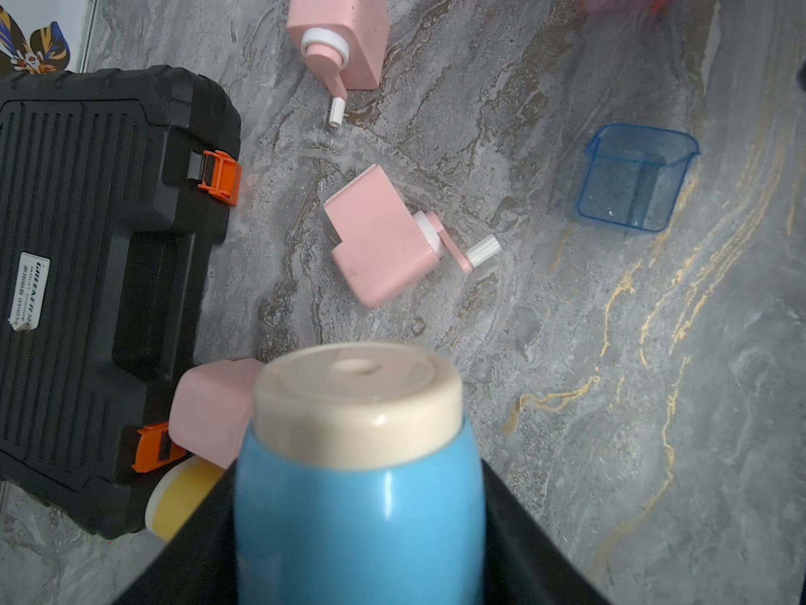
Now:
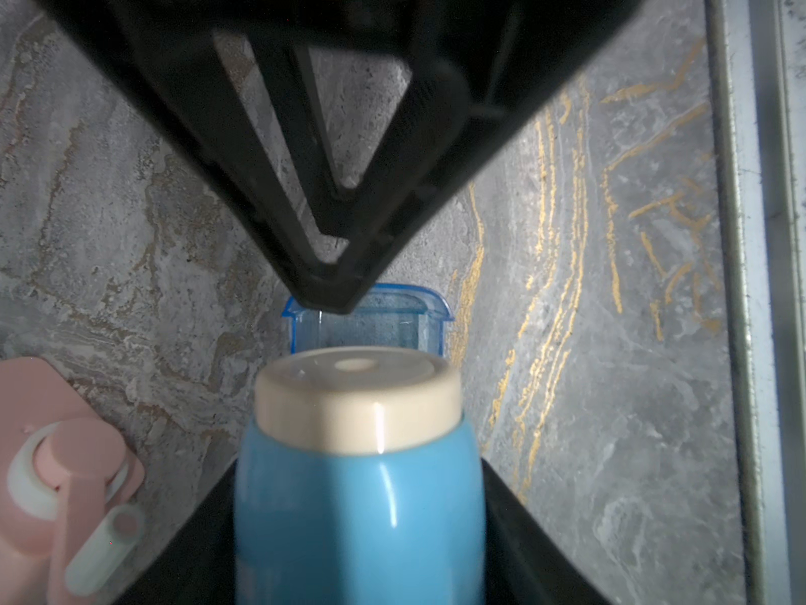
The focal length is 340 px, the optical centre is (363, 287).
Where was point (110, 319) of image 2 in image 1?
[438, 175]
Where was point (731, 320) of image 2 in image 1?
out of view
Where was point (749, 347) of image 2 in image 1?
out of view
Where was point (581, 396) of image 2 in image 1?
[743, 280]
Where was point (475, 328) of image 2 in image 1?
[677, 224]
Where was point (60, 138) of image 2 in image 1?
[436, 71]
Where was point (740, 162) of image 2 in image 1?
out of view
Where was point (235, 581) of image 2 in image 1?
on the gripper
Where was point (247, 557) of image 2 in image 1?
on the gripper
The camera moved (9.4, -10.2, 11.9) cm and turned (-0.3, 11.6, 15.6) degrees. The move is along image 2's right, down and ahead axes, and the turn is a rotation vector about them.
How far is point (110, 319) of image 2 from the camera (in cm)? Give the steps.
Same point in image 1: (438, 175)
Lens distortion: small
Without the rotation = (438, 175) rotated by (0.3, -11.6, -15.6) degrees = (336, 168)
Disparity in x = 336 - 110 = 226 px
Pixels from centre = 336 - 363 = -27 px
Depth = (focal length * move right - pixels from centre * move ahead) / disparity = (340 * 9.4 - (-27) * 11.9) / 226 = (3196 - (-321.3)) / 226 = 3517.3 / 226 = 15.6 cm
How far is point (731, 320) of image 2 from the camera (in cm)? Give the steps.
Same point in image 1: out of view, so can't triangulate
Depth by eye ≈ 12.8 cm
